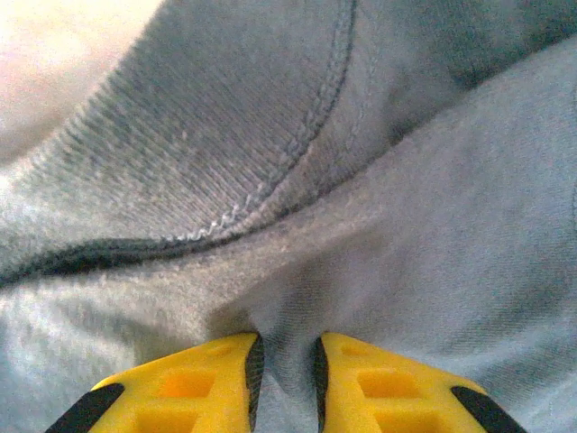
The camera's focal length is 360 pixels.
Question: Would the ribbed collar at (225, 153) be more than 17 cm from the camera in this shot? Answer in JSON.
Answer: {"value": false}

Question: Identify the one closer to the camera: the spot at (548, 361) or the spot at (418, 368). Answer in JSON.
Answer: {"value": "spot at (418, 368)"}

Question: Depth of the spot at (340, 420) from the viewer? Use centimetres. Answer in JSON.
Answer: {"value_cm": 6.0}

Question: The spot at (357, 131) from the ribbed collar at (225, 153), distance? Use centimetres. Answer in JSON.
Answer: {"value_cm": 2.8}

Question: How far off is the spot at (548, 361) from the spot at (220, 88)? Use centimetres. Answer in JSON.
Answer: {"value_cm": 13.6}

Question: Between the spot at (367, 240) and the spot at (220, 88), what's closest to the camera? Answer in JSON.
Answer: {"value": "spot at (220, 88)"}

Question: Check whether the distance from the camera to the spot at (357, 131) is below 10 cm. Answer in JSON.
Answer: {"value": true}

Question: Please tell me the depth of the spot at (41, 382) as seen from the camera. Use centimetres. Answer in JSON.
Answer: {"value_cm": 8.2}

